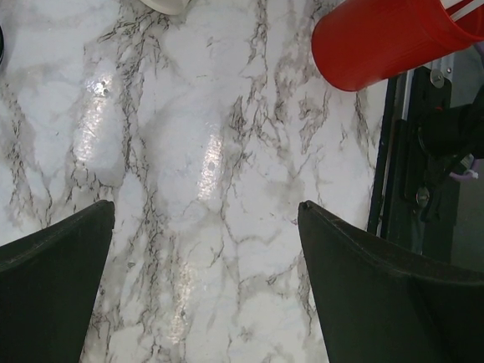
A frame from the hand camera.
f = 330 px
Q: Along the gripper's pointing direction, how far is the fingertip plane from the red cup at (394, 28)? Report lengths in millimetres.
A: 216 mm.
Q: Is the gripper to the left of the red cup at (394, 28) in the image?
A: Yes.
